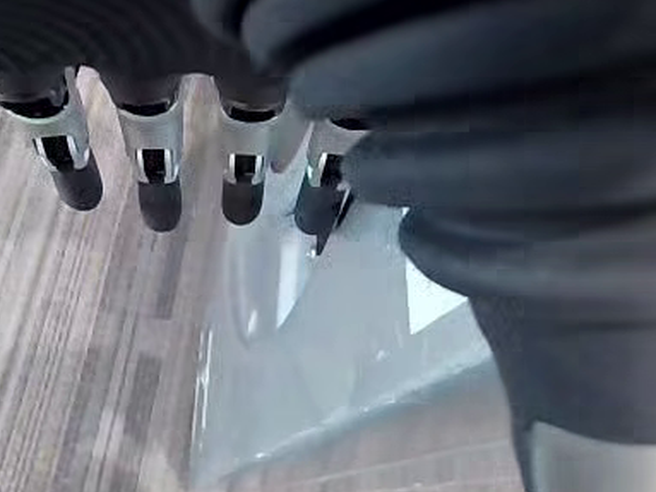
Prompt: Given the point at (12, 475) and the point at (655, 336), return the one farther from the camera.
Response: the point at (12, 475)

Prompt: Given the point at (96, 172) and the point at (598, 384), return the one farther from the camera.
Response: the point at (96, 172)

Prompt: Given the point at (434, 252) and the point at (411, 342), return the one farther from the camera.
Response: the point at (411, 342)

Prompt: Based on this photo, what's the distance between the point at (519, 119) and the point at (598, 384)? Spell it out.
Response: three centimetres

